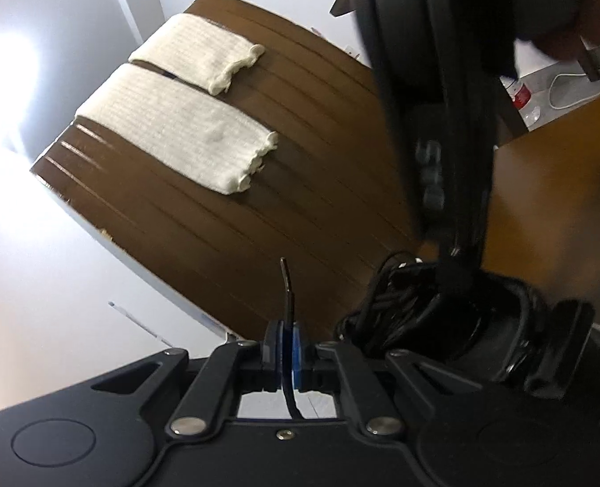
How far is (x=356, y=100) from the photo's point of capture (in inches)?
16.30

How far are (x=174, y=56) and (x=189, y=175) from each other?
214 mm

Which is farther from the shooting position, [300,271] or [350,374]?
[300,271]

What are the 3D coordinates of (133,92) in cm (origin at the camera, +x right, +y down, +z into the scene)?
(-24.5, -22.7, 41.7)

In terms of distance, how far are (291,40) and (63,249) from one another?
121.82 inches

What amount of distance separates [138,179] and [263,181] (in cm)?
16.1

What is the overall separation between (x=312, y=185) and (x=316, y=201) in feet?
0.067

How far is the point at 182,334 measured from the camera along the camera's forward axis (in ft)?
9.536

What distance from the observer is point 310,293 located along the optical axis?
40.9 centimetres

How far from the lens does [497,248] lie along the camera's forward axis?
0.271 meters

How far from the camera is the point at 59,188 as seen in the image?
366 mm

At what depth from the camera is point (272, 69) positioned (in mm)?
418

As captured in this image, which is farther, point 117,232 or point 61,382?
point 61,382

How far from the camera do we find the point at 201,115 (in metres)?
0.408

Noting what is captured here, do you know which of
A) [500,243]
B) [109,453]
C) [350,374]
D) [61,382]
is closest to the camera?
[109,453]

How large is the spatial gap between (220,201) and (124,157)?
0.149m

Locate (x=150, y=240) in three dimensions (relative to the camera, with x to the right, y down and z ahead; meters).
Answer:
(-0.175, -0.005, 0.367)

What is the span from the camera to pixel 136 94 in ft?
1.366

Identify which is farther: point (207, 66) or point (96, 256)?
point (96, 256)

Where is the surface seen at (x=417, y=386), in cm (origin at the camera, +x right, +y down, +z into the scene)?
(2.9, 3.5, 7.3)

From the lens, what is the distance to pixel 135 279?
2826 mm

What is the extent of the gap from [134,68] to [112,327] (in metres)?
2.831

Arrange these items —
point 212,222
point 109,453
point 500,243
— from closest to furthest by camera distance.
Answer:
point 109,453 < point 500,243 < point 212,222
